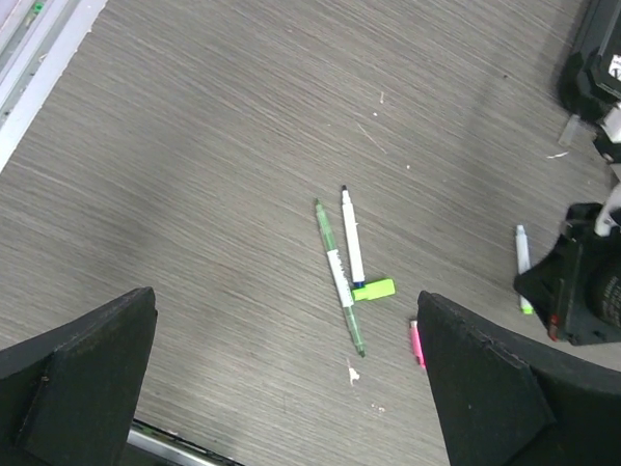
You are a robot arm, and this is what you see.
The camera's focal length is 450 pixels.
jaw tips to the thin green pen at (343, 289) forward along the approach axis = 13.0 centimetres
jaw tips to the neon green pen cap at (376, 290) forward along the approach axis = 13.1 centimetres
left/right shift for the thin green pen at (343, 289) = right: 4.4 centimetres
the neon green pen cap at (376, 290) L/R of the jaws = right
